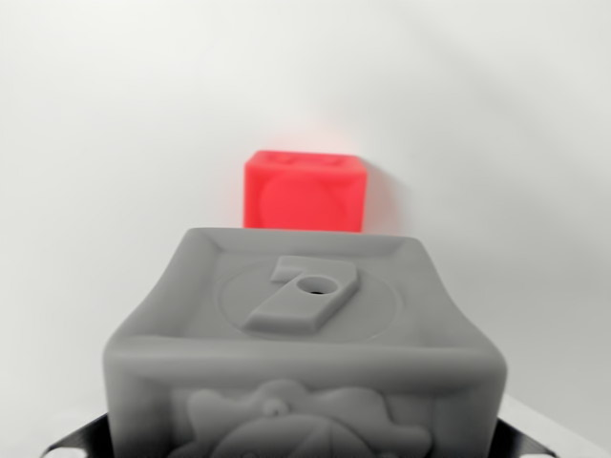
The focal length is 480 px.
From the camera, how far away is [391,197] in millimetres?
265

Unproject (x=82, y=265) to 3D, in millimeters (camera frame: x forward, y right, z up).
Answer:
(275, -130, -20)

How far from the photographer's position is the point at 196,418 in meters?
0.072

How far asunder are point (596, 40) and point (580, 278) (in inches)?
5.04

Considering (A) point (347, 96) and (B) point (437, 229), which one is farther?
(B) point (437, 229)

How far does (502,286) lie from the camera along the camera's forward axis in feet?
0.919

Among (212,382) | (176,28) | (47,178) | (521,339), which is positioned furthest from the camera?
(521,339)

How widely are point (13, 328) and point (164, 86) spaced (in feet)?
0.557

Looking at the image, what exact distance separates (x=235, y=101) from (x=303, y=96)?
35 millimetres

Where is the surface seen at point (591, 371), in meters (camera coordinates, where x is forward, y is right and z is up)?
(0.296, 0.169, -0.086)

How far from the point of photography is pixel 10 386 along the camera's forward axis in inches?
11.70

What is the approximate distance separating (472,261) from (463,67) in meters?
0.106

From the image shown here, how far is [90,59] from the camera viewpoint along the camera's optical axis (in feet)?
0.799

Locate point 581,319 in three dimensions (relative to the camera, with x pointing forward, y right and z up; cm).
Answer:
(28.6, 15.8, -5.2)

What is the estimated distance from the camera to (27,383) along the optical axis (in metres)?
0.297

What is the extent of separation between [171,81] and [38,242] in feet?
0.388

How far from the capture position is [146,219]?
26.8cm

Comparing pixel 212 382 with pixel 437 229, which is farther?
pixel 437 229

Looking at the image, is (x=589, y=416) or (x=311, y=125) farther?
(x=589, y=416)

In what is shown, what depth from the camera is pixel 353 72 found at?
24.6 centimetres

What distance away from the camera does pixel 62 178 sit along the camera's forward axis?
261mm

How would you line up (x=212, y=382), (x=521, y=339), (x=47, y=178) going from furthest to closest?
(x=521, y=339) → (x=47, y=178) → (x=212, y=382)

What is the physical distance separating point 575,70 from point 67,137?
0.263 m
